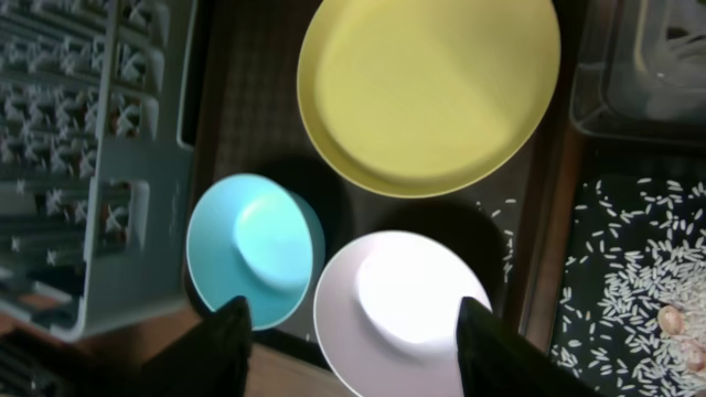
Q1. How far is the light blue bowl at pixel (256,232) from where the picture was taken? Measure in metres. Just the number.
A1. 0.327

Q2. So is the light blue bowl left of the fingers, or right of them?
A2. left

